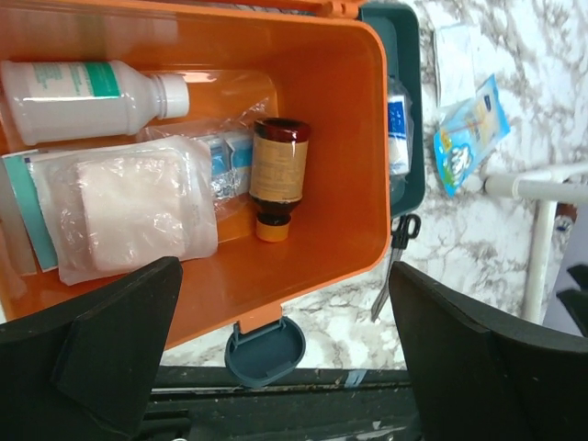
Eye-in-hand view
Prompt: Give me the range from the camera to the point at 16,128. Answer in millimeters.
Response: 211 mm

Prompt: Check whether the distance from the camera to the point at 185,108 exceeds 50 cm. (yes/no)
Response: no

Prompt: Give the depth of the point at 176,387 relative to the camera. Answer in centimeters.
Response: 33.1 cm

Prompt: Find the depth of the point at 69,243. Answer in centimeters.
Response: 23.4 cm

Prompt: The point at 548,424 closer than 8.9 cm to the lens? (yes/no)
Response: yes

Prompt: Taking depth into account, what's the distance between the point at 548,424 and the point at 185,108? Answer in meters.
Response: 0.249 m

